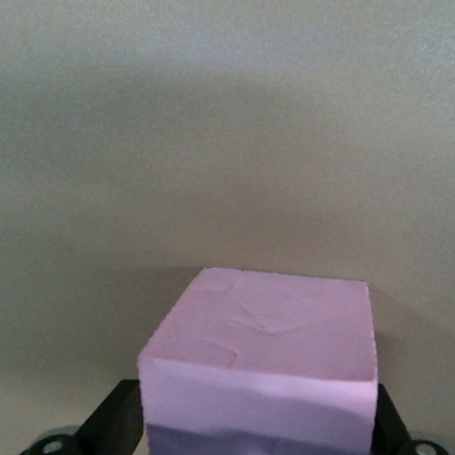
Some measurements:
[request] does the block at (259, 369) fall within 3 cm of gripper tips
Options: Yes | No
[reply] No
